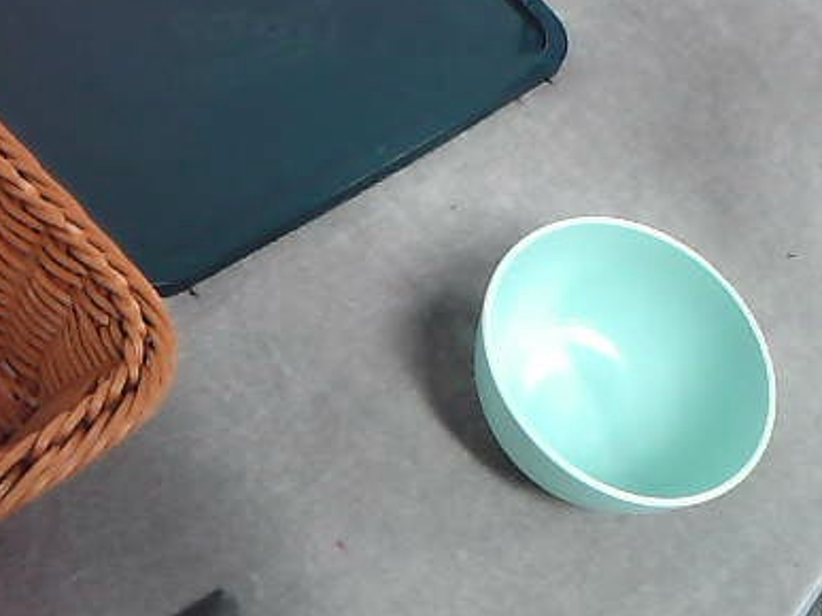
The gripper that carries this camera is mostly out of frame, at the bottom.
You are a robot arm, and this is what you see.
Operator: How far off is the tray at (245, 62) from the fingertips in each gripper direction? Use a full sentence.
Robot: Measured from the fingertips in the gripper frame, the tray lies 12.5 cm to the left, 5.4 cm up and 33.1 cm forward.
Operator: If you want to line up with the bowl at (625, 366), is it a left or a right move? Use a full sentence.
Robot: From the hand's current position, the bowl is to the right.
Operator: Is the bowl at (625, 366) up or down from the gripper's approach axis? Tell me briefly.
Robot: You'd move down.
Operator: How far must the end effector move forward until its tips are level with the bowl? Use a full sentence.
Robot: The axial distance from the jaws to the bowl is 28.8 cm.
